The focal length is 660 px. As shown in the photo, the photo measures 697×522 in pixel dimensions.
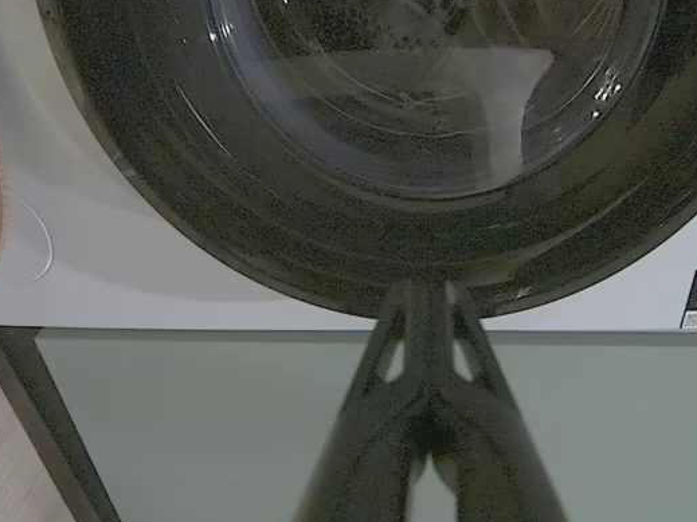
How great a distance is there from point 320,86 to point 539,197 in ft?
0.591

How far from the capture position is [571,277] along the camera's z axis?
47.0 cm

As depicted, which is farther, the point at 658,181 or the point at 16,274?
the point at 16,274

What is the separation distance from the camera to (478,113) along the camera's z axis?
18.09 inches

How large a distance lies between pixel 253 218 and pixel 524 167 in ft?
0.658

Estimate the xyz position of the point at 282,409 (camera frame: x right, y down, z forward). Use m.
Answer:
(-0.062, 0.143, 0.663)

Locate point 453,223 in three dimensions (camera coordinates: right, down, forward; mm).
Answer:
(80, -28, 498)

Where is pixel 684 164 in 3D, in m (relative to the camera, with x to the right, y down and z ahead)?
(0.226, -0.064, 0.419)

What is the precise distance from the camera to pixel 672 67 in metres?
0.401

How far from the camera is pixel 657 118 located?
417 millimetres

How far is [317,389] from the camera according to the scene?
25.01 inches

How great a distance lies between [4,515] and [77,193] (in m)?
0.437

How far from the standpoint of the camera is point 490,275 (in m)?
0.486

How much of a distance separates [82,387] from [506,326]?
420 millimetres

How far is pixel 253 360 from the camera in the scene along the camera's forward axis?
0.625m

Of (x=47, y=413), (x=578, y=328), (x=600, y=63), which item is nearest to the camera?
(x=600, y=63)

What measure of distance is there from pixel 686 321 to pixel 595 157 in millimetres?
188

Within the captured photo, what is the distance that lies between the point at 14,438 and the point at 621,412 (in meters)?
0.648

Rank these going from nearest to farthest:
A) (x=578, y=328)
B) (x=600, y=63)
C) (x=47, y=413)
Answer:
(x=600, y=63), (x=578, y=328), (x=47, y=413)

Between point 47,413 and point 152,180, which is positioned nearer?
point 152,180

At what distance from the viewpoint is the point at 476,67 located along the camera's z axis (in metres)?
0.443

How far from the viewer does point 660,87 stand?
0.410m

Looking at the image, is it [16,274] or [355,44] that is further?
[16,274]
